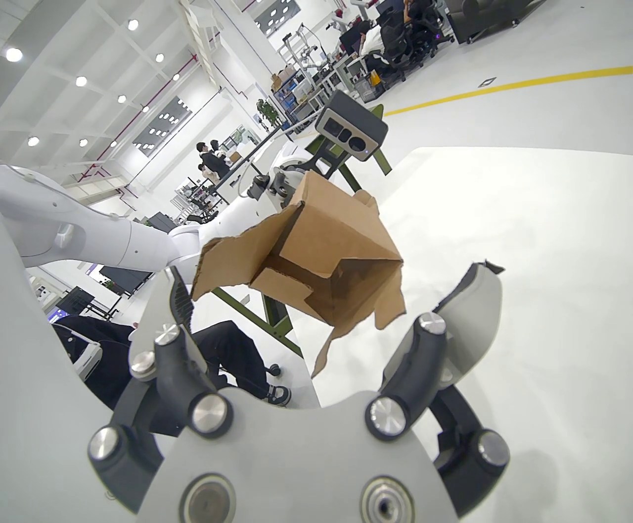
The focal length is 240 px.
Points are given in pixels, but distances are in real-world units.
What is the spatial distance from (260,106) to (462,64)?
4293mm

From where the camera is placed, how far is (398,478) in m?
0.047

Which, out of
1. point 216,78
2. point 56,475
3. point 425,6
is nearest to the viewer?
point 56,475

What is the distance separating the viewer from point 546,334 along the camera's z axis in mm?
242

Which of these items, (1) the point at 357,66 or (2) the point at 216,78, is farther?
(2) the point at 216,78

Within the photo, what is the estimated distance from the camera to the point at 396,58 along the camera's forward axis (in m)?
3.858

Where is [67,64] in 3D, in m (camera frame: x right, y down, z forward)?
(-3.493, -2.853, 3.184)

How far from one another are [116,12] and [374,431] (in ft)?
17.527

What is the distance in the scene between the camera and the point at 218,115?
5868 millimetres

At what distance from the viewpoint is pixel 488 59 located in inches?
95.05

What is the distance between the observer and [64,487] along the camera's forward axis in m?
0.175

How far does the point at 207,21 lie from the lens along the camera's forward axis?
3797 millimetres

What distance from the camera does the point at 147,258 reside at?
0.425m

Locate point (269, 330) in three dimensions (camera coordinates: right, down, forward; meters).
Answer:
(-0.117, 0.264, 0.824)

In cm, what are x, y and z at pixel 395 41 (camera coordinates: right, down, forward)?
(152.3, -343.3, 354.5)

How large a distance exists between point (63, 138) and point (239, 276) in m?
6.807

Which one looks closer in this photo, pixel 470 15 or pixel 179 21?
pixel 470 15

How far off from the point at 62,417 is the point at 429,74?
4758 millimetres

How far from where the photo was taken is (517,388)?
233mm

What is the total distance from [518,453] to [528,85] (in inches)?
104.30

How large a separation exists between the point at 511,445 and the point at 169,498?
1.053 feet

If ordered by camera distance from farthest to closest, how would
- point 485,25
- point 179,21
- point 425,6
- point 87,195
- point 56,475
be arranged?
point 87,195 > point 179,21 > point 425,6 > point 485,25 > point 56,475

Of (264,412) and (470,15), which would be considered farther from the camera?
(470,15)
